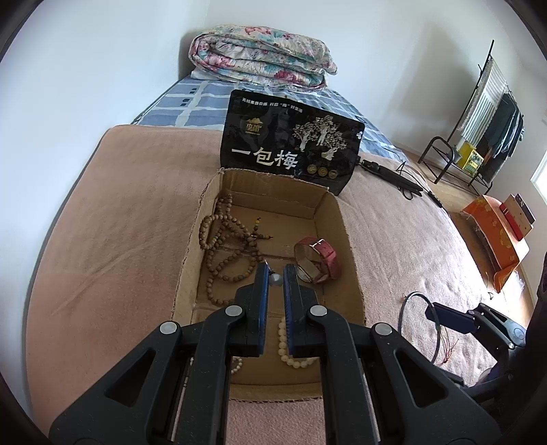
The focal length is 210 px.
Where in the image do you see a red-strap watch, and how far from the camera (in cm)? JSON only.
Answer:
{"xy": [317, 258], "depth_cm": 23.0}

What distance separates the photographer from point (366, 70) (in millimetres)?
1267

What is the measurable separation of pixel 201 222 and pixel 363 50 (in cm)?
173.3

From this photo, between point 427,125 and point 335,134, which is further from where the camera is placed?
point 427,125

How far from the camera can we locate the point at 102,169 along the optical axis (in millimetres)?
293

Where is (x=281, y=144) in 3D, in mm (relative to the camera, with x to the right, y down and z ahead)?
(11, -117, 333)

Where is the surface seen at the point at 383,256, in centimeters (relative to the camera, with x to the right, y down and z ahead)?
(18.7, 7.0, 32.5)

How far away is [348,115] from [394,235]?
2.659 feet

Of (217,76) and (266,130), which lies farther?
(217,76)

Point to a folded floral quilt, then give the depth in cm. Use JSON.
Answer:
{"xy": [263, 56], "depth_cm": 80.4}

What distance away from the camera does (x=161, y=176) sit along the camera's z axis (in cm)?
32.1

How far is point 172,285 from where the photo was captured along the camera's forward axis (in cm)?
21.2

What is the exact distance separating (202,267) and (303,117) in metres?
0.267

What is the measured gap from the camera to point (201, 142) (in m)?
0.412

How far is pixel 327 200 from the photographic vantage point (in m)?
0.304

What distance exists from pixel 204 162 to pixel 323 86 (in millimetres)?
931

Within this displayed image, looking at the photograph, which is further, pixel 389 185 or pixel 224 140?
pixel 389 185

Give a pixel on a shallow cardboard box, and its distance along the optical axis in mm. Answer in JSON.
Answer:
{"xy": [338, 218], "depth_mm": 270}

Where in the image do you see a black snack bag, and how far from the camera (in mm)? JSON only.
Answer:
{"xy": [290, 143], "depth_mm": 336}

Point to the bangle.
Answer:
(407, 301)

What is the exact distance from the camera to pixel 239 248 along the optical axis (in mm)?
262

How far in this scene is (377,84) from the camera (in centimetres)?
135.3
